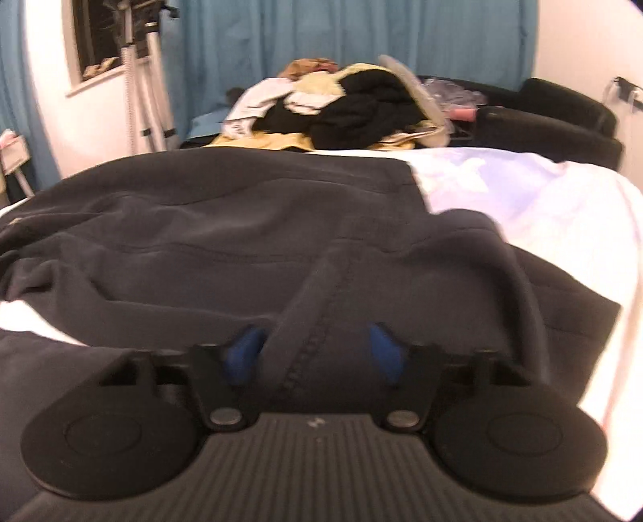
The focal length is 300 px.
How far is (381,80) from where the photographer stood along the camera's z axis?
771 mm

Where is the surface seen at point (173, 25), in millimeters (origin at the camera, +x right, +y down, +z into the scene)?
(-528, -876, 764)

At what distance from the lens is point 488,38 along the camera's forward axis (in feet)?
3.011

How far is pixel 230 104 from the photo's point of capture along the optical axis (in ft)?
3.701

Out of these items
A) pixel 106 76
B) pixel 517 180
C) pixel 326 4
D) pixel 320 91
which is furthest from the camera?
pixel 106 76

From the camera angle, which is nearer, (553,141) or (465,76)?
(553,141)

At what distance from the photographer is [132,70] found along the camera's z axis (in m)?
0.757

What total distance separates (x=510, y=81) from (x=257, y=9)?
4.014ft

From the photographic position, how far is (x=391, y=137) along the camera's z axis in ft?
2.565

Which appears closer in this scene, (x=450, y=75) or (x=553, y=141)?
(x=553, y=141)

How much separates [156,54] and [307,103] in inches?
22.20

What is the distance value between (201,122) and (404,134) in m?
0.778

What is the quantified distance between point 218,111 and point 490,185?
115.5cm

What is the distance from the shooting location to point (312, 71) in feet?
3.065

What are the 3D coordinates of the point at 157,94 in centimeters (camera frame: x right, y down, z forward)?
(-53.8, -56.5, 80.6)

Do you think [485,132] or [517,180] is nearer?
[517,180]

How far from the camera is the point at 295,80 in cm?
93.5

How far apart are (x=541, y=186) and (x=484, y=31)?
4.107 feet

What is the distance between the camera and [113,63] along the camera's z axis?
1.018 meters

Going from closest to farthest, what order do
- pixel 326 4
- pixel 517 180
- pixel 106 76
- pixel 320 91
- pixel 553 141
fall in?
pixel 517 180, pixel 553 141, pixel 320 91, pixel 326 4, pixel 106 76

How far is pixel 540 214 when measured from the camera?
0.236 meters

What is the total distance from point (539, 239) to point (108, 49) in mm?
1867

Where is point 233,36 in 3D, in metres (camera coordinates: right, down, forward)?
(-0.333, -0.913, 0.938)
